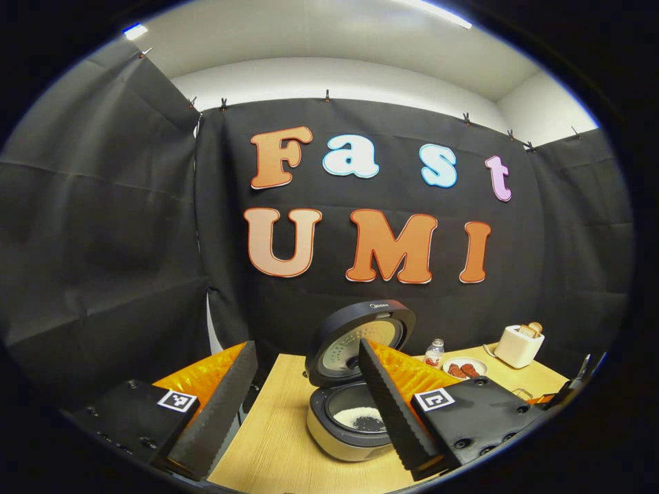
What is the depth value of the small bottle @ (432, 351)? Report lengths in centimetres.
60.8 centimeters.
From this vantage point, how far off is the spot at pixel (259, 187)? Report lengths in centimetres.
86.6 centimeters.
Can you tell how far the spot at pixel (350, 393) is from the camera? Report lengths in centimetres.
39.1 centimeters.
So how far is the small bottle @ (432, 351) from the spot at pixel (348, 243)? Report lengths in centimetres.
56.0 centimeters.
